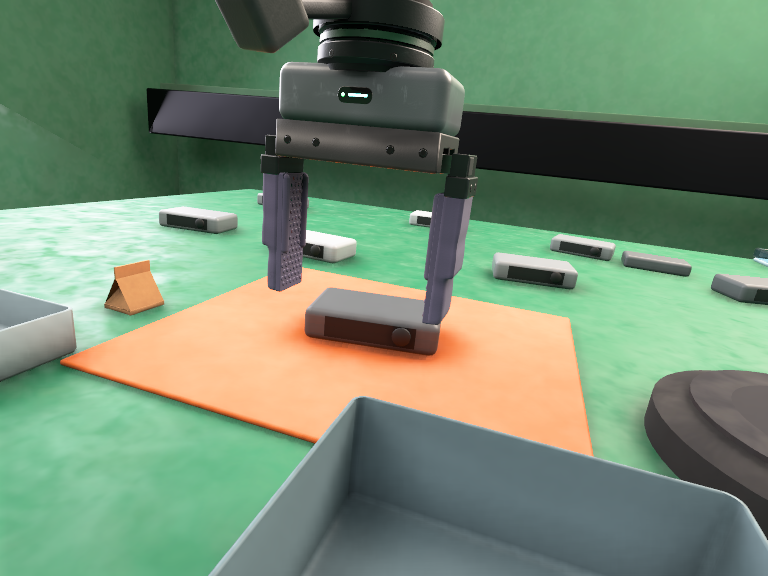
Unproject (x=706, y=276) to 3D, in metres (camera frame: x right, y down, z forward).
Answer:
(0.767, -0.027, 1.075)

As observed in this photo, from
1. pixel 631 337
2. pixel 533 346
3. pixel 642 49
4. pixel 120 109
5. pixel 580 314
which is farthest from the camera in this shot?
pixel 120 109

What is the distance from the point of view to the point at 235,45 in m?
2.57

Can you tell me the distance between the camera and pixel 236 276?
719mm

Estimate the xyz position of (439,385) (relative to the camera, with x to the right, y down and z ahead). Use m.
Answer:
(0.053, 0.093, 0.432)

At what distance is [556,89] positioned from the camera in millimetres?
2115

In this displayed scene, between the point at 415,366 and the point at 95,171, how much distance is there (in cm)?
254.7

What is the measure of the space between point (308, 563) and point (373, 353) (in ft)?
0.85

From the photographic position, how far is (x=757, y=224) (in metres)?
2.00

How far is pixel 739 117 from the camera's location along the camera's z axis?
1923 mm

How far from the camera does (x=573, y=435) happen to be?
0.37 m

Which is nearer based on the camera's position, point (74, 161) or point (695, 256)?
point (695, 256)

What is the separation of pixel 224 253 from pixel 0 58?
1877 mm

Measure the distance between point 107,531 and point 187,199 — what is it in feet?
4.44

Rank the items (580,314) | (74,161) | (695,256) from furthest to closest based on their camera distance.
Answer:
1. (74,161)
2. (695,256)
3. (580,314)

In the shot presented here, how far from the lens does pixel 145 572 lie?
0.753ft

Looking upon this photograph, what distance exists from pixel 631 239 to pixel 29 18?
288.2 cm

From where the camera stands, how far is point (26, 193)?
6.787ft

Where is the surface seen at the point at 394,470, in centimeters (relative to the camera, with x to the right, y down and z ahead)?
(0.6, 11.1, 27.4)

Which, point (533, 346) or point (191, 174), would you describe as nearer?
point (533, 346)

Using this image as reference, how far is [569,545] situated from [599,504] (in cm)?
3.2

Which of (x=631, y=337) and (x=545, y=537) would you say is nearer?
(x=545, y=537)

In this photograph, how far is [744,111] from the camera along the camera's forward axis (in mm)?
1913
